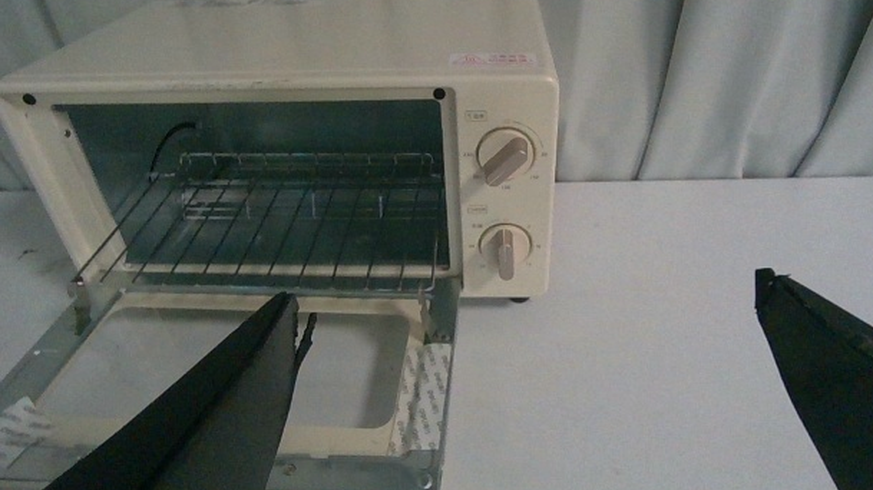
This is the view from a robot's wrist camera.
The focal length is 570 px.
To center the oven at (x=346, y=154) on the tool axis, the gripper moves 4.4 inches to the left and 7.0 inches down.
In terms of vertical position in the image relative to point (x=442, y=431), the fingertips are further up.
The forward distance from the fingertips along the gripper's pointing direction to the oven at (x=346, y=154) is 14.8 inches.
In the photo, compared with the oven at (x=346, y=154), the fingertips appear lower.
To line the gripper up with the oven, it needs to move 4.4 inches to the left.
